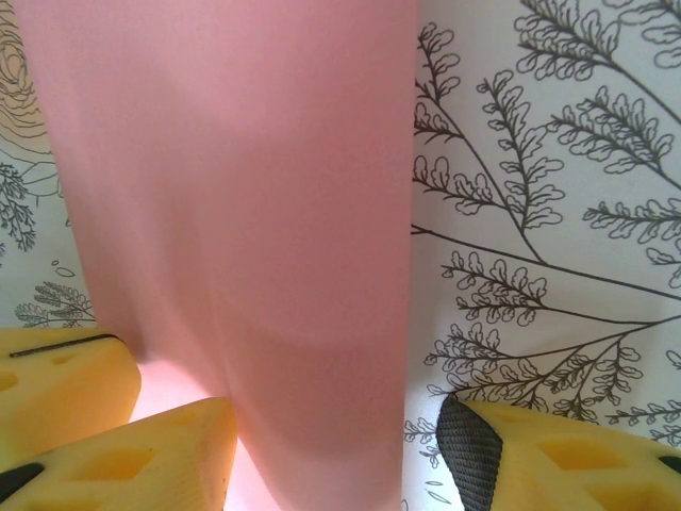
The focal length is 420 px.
Before approaching the pale pink paper at pixel (x=230, y=137), how far must I move horizontally and vertically to be lined up? Getting the TCP in line with the pale pink paper at pixel (x=230, y=137) takes 0.022 m left and 0.059 m up.
Quick check: fingertips to the pale pink paper at pixel (x=230, y=137), along the approach axis, how far? The forward offset of the pale pink paper at pixel (x=230, y=137) from the gripper's fingertips along the approach axis is 0.010 m.
